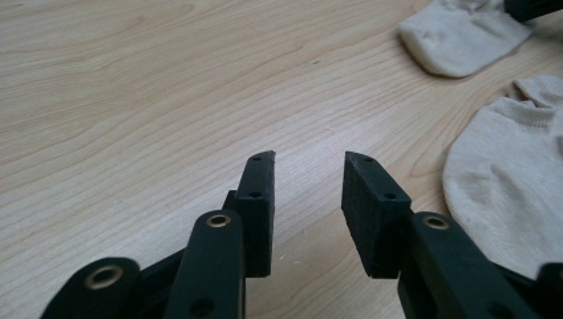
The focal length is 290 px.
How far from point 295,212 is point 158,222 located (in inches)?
2.69

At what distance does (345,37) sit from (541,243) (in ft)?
0.62

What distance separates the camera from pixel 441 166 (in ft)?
0.57

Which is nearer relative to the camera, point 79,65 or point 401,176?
point 401,176

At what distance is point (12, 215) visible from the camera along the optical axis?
13.7 cm

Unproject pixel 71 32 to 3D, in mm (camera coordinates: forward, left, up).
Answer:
(214, 158, 95)

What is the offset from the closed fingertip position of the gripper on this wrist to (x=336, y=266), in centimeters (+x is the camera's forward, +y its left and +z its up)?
(2.3, -1.6, -4.3)

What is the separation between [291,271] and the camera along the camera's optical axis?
0.438ft

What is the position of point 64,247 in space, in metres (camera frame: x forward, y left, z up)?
(0.131, 0.100, -0.040)

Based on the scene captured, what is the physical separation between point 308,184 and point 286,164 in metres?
0.02

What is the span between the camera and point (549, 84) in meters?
0.20

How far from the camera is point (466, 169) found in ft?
0.55

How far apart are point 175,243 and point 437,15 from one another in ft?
0.93

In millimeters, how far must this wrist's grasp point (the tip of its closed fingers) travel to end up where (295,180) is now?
47

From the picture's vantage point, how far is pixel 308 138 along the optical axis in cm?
17.7

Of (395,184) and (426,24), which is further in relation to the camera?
(426,24)

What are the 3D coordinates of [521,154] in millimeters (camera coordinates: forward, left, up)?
(178, -149, 3)

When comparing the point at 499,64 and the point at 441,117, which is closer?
the point at 441,117

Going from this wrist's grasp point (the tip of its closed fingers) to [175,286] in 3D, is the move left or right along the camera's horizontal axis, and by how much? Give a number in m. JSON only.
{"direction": "left", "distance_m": 0.029}

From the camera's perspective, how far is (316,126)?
18.3 cm

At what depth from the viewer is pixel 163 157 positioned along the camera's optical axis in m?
0.16

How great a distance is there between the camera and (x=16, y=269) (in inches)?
4.92

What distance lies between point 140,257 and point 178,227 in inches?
0.81

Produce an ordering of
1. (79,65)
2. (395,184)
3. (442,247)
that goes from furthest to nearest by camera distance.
(79,65)
(395,184)
(442,247)

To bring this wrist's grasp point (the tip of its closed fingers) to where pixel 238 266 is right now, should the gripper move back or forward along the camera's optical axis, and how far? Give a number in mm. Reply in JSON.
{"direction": "back", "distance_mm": 56}

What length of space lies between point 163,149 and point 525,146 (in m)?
0.22

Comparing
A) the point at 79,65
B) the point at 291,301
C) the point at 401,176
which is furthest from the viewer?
the point at 79,65
